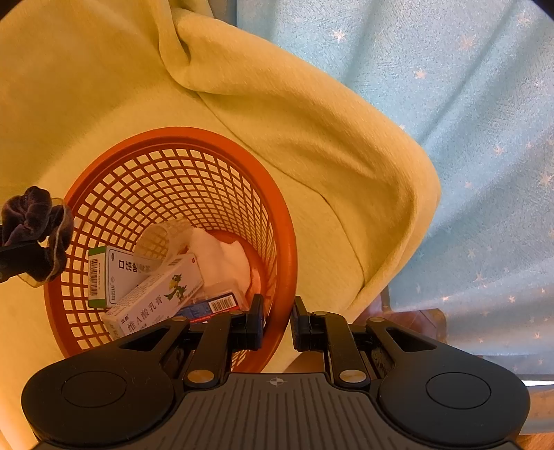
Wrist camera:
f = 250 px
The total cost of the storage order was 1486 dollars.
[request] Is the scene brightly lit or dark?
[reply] Brightly lit
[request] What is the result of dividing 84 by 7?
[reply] 12
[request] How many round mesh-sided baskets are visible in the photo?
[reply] One
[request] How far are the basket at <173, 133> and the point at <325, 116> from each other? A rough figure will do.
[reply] 190 millimeters
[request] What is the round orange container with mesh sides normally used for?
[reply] It is normally used for holding or carrying small items.
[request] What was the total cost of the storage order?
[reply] The total cost of the storage order was 1486 dollars.
